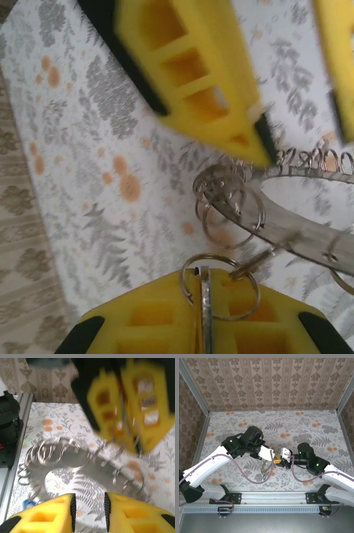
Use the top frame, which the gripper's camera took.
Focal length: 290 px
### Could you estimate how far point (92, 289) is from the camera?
Roughly 532 millimeters from the viewpoint.

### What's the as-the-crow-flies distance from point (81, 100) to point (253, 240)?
Around 380 millimeters.

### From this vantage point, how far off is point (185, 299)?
About 70 millimeters.

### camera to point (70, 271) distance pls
Point (70, 271) sits about 571 millimeters away.

